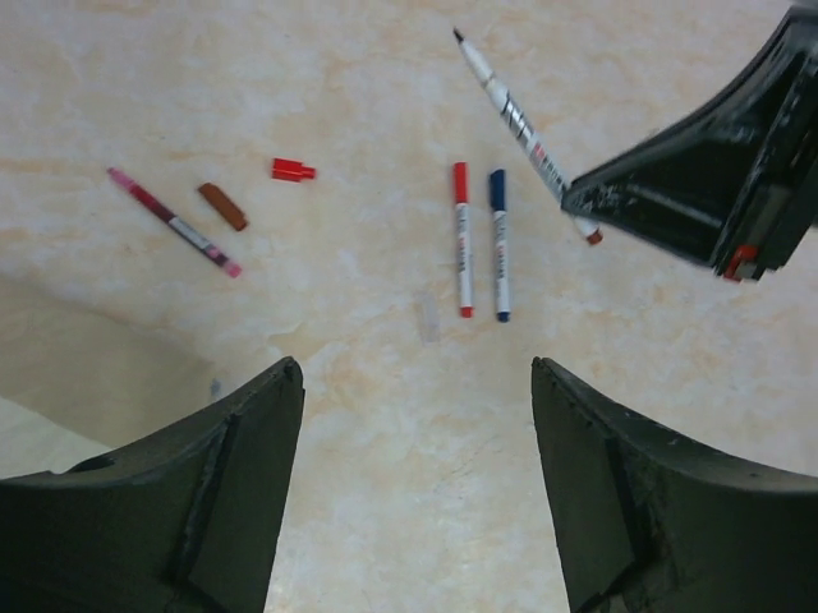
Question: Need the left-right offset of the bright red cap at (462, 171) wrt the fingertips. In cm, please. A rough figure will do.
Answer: right 4 cm

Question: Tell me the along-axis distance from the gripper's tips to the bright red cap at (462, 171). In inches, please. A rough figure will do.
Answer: 11 in

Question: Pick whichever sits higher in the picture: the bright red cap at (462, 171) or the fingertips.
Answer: the bright red cap at (462, 171)

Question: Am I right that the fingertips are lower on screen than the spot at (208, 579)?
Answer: no

